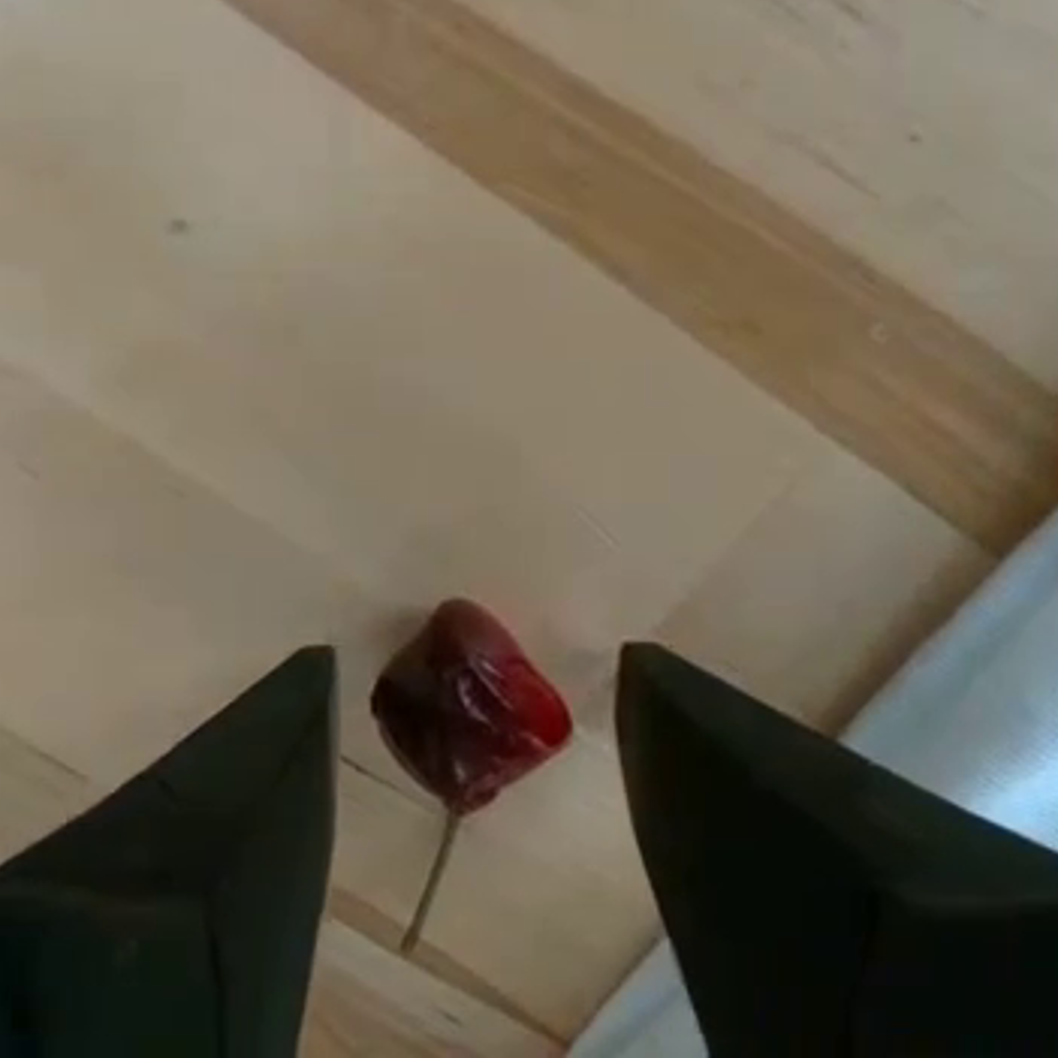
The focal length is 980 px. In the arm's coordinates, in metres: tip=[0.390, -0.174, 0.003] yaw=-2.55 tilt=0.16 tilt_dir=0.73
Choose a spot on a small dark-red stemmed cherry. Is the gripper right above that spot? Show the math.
Small dark-red stemmed cherry: pixel (468, 709)
Going straight down, the gripper lands at: (493, 682)
Offset right in the picture ~ -0.002 m
Offset up in the picture ~ 0.003 m
Picture right, in the arm's axes = (cos(yaw), sin(yaw)) = (cos(-2.55), sin(-2.55)) = (-0.830, -0.558)
Picture up, in the arm's axes = (-sin(yaw), cos(yaw)) = (0.558, -0.830)
Move = offset right * picture right + offset up * picture up = -0.002 * (-0.830, -0.558) + 0.003 * (0.558, -0.830) = (0.003, -0.001) m
Goal = tip + move = (0.390, -0.174) + (0.003, -0.001) = (0.393, -0.175) m
Distance to move = sqrt(0.003**2 + (-0.001)**2) = 0.003 m
Lined up (within 0.02 m)? 0.003 < 0.02, so yes
